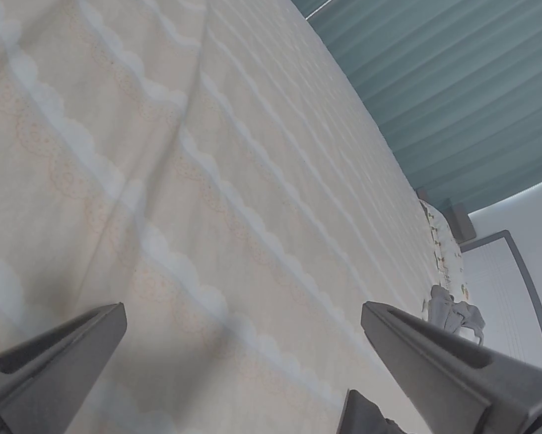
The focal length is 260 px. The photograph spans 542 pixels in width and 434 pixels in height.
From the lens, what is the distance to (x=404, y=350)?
70 mm

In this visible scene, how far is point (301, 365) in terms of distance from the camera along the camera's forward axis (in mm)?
198

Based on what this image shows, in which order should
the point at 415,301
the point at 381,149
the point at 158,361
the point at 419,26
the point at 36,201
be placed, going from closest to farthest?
1. the point at 36,201
2. the point at 158,361
3. the point at 415,301
4. the point at 381,149
5. the point at 419,26

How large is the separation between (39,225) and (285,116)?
30.3 centimetres

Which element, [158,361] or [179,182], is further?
[179,182]

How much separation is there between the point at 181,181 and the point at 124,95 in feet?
0.23

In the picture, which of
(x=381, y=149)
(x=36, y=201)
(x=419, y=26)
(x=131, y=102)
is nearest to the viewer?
(x=36, y=201)

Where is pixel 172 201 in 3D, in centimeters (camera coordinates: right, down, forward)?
(-6.1, -0.9, 15.2)

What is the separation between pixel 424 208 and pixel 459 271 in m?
0.46

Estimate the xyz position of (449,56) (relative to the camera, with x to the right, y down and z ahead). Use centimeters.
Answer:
(102.8, -84.3, 111.6)

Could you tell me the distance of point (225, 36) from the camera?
283 mm

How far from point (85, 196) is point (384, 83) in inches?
64.00

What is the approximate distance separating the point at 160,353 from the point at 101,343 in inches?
1.85

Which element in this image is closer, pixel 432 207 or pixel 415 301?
pixel 415 301

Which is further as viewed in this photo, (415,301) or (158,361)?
(415,301)

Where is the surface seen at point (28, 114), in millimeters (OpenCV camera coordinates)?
(-125, -50, 91)

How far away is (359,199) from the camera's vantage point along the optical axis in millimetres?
456

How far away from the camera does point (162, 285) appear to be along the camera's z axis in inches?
5.15

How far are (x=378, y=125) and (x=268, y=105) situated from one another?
143.5 cm

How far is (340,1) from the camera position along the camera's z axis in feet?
3.63

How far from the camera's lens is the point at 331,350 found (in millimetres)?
238

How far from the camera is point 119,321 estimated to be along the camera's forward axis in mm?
92

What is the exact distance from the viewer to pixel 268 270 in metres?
0.20
